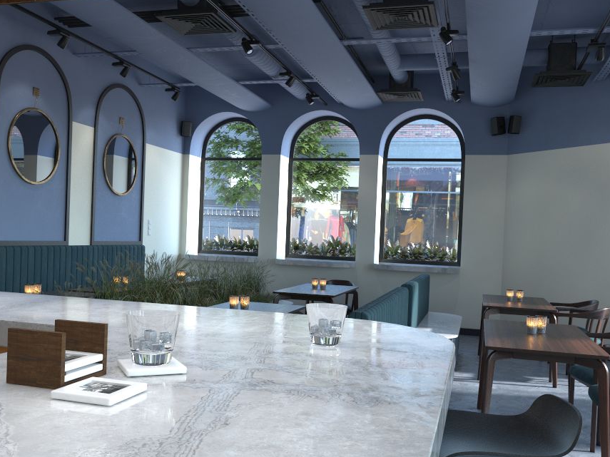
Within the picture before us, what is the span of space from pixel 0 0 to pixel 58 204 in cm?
553

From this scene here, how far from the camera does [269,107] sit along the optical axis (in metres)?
10.3

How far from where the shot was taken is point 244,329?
1.86m

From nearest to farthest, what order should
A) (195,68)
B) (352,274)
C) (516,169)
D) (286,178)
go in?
(195,68), (516,169), (352,274), (286,178)

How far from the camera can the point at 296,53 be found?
23.5ft

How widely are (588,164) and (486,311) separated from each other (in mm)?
3006

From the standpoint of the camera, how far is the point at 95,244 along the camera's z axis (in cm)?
826

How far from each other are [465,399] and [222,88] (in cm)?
542

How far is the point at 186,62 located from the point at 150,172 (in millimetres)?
2539

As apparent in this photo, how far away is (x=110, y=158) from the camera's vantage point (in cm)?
857

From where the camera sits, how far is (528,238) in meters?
8.94

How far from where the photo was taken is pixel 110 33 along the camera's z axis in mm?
6576

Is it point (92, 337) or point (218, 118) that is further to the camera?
point (218, 118)

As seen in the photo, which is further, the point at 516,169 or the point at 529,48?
the point at 516,169

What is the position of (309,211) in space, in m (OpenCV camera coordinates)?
(0.07, -0.29, 10.63)

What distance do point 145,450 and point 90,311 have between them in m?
1.42

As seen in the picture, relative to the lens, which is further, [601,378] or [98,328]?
[601,378]

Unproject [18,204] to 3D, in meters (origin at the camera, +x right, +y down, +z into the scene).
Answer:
(-3.14, -0.26, 6.90)

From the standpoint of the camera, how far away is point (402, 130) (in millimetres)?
10245

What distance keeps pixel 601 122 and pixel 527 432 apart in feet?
23.6

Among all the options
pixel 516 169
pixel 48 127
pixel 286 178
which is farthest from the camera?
pixel 286 178

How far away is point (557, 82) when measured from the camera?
25.8ft

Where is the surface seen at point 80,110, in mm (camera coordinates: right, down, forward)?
(-2812, -1485, 7933)
